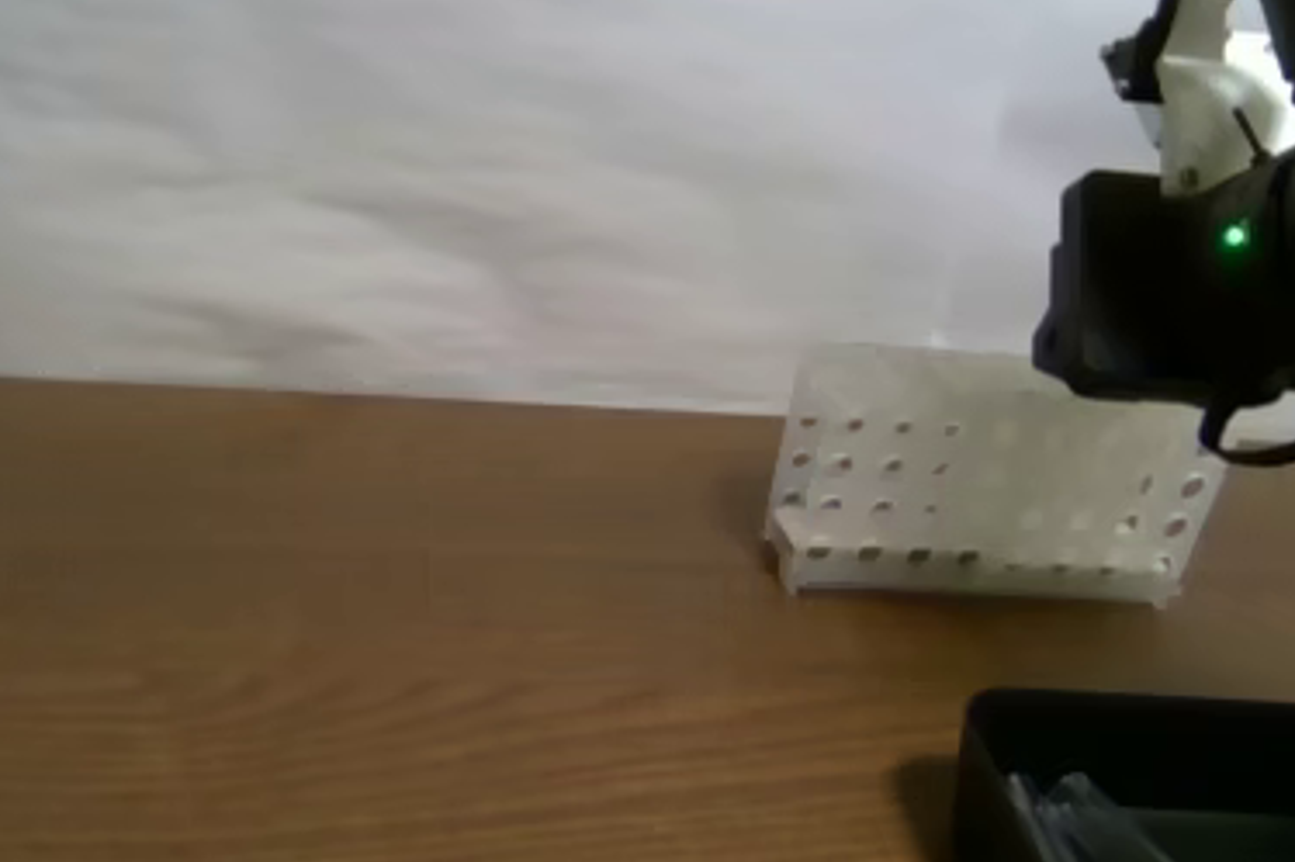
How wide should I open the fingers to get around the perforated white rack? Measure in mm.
about 104 mm

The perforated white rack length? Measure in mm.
about 186 mm

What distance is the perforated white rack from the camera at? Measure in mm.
about 470 mm

